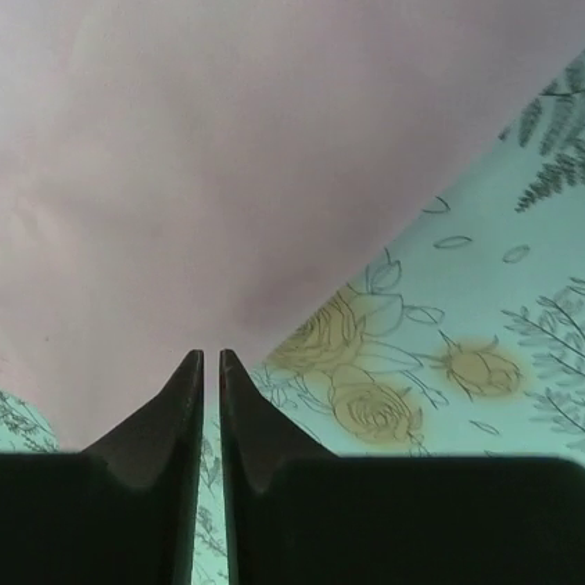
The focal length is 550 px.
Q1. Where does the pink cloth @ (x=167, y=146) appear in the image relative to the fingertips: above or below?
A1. Above.

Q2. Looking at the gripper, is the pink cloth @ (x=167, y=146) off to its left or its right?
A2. Left.

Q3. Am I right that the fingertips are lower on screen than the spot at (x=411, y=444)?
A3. No.

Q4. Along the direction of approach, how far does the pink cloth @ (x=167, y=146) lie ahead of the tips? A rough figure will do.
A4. About 6 centimetres.

